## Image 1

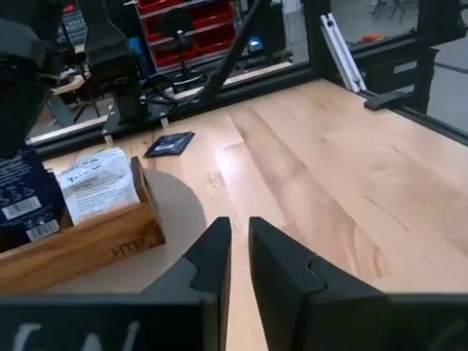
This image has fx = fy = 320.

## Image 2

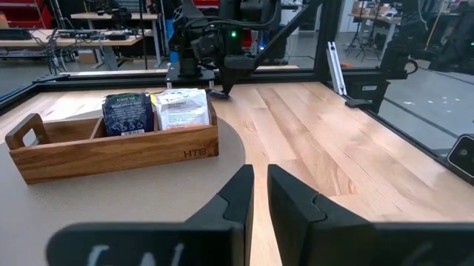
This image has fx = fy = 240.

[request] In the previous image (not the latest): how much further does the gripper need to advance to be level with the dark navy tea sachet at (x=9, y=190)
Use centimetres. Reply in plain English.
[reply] The dark navy tea sachet at (x=9, y=190): 16.7 cm.
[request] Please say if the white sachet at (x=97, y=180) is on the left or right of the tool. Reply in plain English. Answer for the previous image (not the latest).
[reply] It's left for the white sachet at (x=97, y=180).
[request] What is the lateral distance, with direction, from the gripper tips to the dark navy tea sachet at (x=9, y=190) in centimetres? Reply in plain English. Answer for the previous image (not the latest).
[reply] 19.4 cm to the left, more or less.
